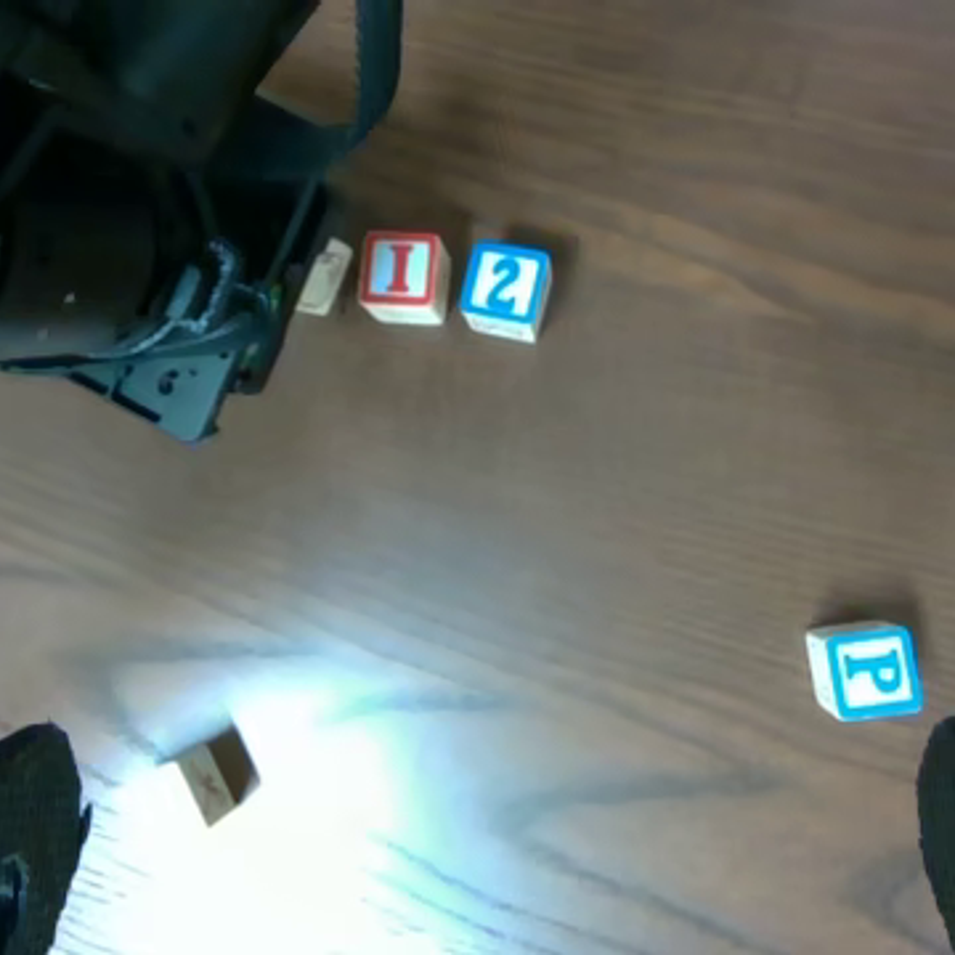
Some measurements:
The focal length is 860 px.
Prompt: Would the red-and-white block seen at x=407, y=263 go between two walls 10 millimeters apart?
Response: no

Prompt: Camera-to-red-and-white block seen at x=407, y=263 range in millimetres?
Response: about 340 millimeters

